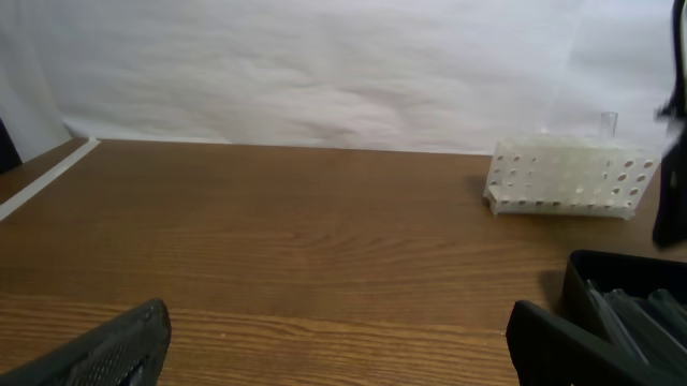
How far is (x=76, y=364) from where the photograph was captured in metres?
0.065

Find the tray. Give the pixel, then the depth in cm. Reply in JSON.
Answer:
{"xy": [633, 288], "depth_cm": 33.2}

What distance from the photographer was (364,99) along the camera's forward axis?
592 mm

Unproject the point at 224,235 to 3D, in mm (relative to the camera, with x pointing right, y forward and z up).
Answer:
(-133, 412, -49)

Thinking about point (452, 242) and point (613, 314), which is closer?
point (613, 314)

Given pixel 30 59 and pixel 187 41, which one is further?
pixel 30 59

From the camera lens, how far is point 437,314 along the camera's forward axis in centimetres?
31.5

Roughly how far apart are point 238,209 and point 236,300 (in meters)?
0.160

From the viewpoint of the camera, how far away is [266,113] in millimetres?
619

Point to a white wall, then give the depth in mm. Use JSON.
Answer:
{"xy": [323, 64], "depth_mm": 568}

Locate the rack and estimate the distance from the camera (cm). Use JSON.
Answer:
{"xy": [569, 177], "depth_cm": 43.1}

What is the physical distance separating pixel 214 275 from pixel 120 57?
468 millimetres

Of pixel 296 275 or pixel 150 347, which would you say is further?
pixel 296 275

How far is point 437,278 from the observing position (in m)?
0.355

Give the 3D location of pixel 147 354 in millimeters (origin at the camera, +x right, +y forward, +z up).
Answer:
(-48, 87, -41)

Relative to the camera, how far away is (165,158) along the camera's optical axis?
59.5 cm

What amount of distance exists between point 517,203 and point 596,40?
0.295 meters

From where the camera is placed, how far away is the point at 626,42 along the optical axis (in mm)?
517

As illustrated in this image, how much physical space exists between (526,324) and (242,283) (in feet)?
0.989

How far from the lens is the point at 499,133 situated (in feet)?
1.977
